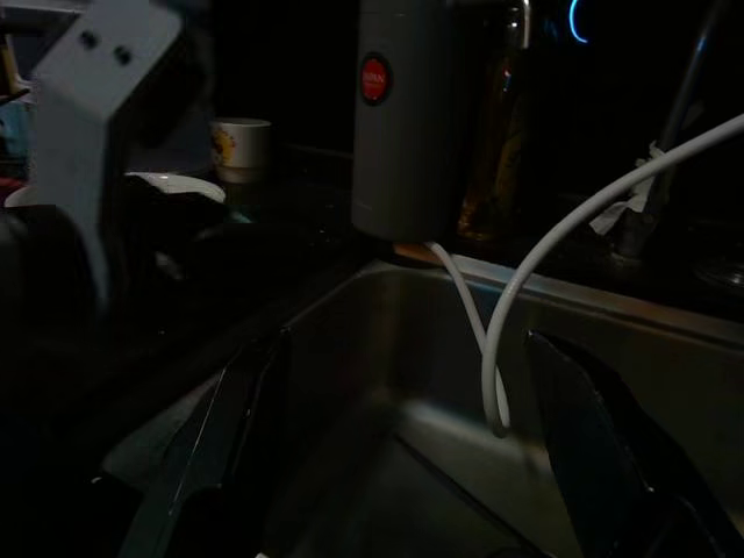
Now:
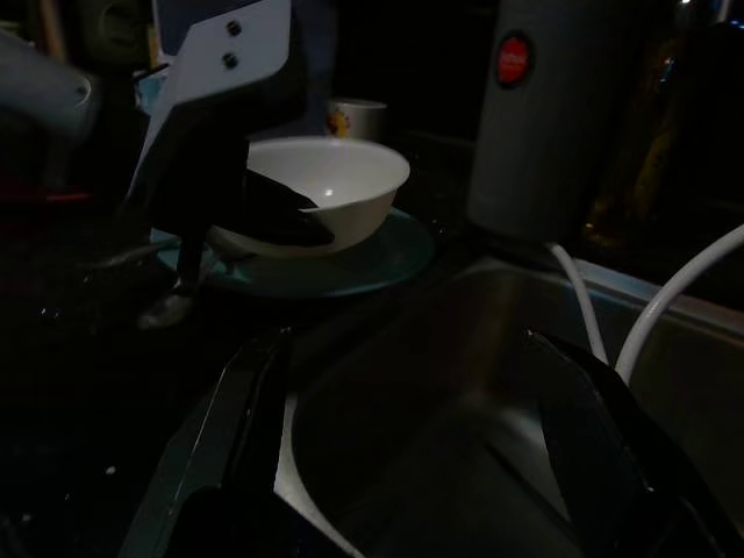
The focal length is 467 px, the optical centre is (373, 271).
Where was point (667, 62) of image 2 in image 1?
[506, 74]
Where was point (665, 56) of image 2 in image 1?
[504, 70]
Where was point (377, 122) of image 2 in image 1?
[262, 140]
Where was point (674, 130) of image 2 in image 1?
[520, 135]
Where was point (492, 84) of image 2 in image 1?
[359, 101]
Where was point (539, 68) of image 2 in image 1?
[398, 85]
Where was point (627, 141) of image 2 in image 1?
[483, 146]
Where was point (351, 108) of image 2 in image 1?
[235, 128]
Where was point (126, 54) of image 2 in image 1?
out of view
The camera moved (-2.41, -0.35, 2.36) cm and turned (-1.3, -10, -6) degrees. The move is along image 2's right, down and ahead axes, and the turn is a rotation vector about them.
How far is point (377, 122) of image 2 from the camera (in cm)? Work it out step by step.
Same point in image 1: (262, 140)
Lens distortion: small
Without the rotation = (262, 140) rotated by (1.3, 10, 6) degrees = (359, 125)
Disparity in x = 359 - 377 = -18 px
Pixels from centre = 359 - 373 = -14 px
Depth = (focal length · move right - pixels from centre · move ahead) / disparity = (467 · (-2.41) - (-14) · 2.36) / (-18) = (-1125.47 - (-33.04)) / (-18) = -1092.43 / (-18) = 60.7 cm
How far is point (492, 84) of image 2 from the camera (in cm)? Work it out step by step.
Same point in image 1: (359, 101)
Lens distortion: small
Without the rotation = (359, 101) rotated by (1.3, 10, 6) degrees = (460, 90)
Disparity in x = 460 - 492 = -32 px
Pixels from centre = 460 - 373 = 87 px
Depth = (focal length · move right - pixels from centre · move ahead) / disparity = (467 · (-2.41) - 87 · 2.36) / (-32) = (-1125.47 - 205.32) / (-32) = -1330.79 / (-32) = 41.6 cm
